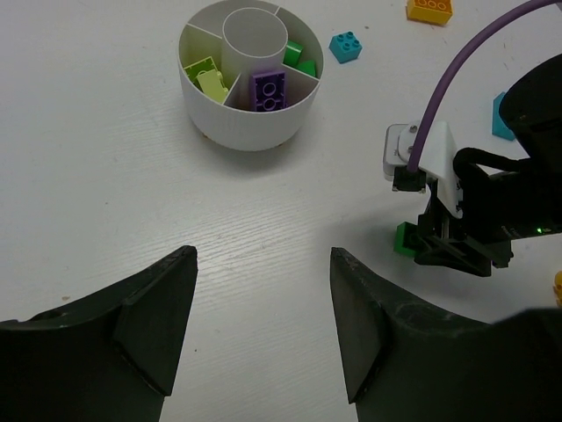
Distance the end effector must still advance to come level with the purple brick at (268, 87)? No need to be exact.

The gripper's remaining advance to be level with the purple brick at (268, 87) is 9 inches.

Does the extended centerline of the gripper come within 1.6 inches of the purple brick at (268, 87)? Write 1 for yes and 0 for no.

0

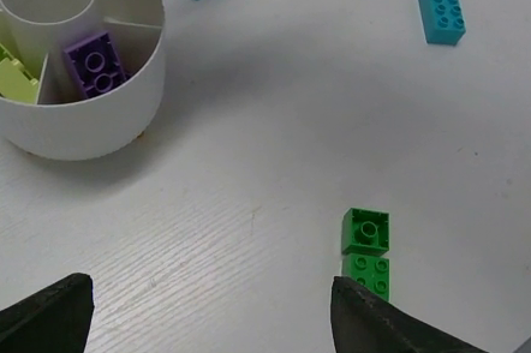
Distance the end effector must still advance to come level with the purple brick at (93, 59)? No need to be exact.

The gripper's remaining advance to be level with the purple brick at (93, 59) is 8 inches.

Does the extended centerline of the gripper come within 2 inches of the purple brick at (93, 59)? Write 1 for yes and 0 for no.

0

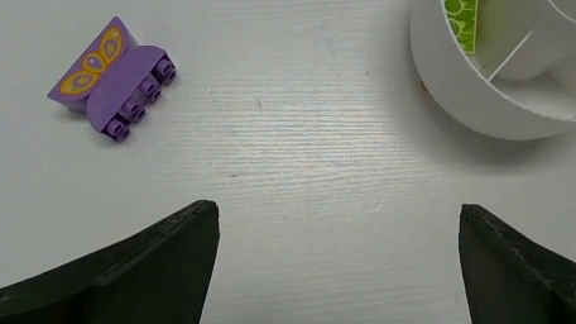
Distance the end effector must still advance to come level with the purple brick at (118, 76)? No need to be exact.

The gripper's remaining advance to be level with the purple brick at (118, 76) is 6 inches.

